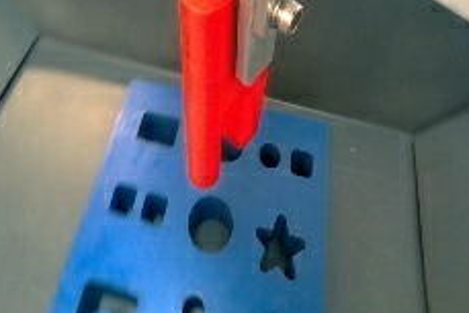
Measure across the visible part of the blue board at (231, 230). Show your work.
Actual span: about 23.0 cm
Edge pixels: (80, 226), (323, 233)
Span in pixels = sqrt((323 - 80)^2 + (233 - 226)^2) = 243 px
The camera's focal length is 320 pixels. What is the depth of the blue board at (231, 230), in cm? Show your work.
Distance = focal length * actual span / span in pixels = 320 * 23.0 / 243 = 30.3 cm
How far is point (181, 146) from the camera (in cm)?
33.9
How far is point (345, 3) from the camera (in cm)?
33.7
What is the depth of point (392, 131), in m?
0.402
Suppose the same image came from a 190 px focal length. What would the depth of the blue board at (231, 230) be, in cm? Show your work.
Distance = focal length * actual span / span in pixels = 190 * 23.0 / 243 = 18.0 cm
